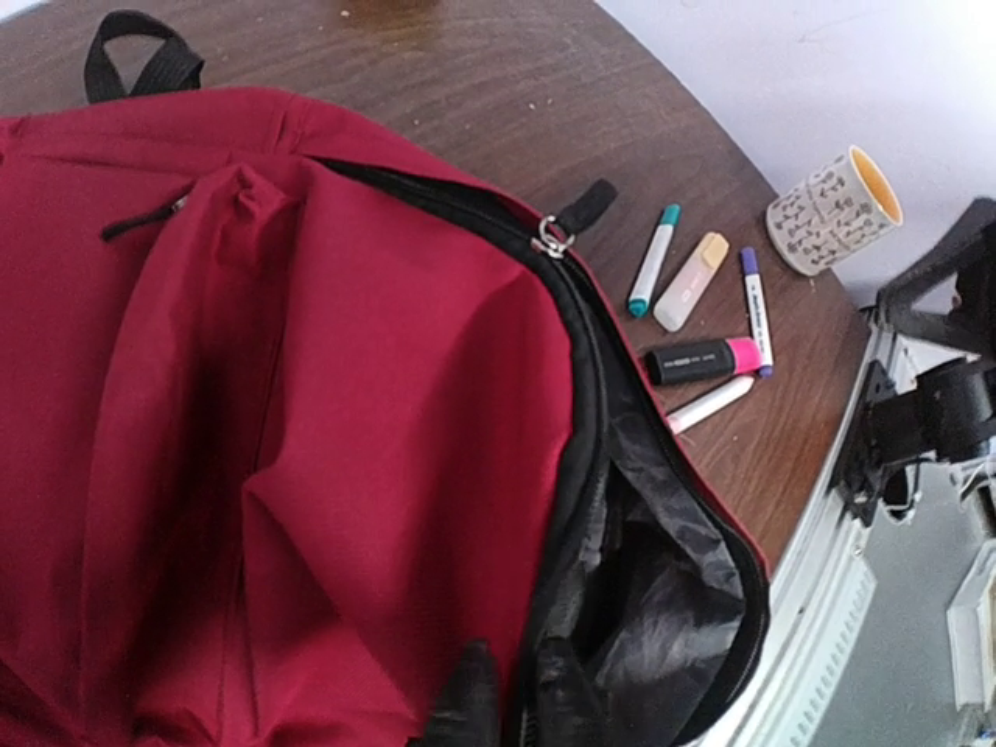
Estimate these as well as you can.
required vertical end effector shift to the black strap at (175, 69), wrist frame (cm; use signs: + is down) = -15.8
TCP lateral offset to the black strap at (175, 69) (cm; use signs: + is right) = -18.3
forward distance from the fingertips along the tool axis to the black strap at (175, 69) (cm) = 19.2
